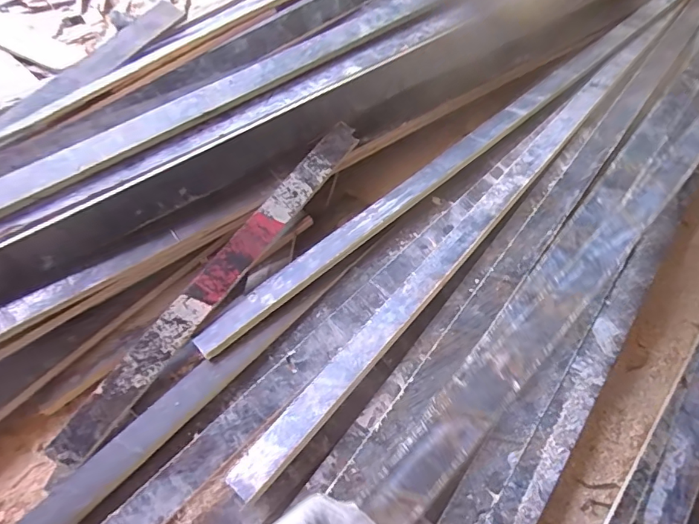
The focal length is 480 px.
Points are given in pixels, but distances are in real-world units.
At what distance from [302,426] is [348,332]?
147 mm

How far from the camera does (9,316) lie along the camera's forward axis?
686mm

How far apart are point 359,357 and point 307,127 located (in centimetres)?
43.0

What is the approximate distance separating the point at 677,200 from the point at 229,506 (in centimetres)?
84.9

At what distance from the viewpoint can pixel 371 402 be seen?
61.6 cm

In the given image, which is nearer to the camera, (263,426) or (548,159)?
(263,426)

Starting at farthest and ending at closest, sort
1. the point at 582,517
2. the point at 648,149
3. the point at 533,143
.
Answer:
the point at 533,143 → the point at 648,149 → the point at 582,517

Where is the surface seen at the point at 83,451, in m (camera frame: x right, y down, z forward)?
(-0.331, 0.239, 0.632)

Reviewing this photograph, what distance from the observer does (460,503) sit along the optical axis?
550 mm

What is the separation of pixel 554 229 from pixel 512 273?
0.114 metres

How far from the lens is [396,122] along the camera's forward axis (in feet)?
2.921

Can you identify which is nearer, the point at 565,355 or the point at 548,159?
the point at 565,355

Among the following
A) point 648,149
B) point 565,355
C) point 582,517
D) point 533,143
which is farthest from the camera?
point 533,143

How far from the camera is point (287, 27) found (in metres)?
1.060

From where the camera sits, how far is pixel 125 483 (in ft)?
1.993

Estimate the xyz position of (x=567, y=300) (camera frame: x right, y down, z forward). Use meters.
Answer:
(0.264, 0.046, 0.547)

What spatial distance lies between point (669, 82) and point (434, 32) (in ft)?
1.570

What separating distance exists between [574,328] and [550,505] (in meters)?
0.247

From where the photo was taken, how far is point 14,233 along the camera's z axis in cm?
71.5

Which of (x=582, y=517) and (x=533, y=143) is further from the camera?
(x=533, y=143)

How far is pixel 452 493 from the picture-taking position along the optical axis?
55.8cm

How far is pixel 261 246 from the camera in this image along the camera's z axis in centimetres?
76.4

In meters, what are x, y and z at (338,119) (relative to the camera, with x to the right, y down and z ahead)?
(-0.017, -0.256, 0.872)
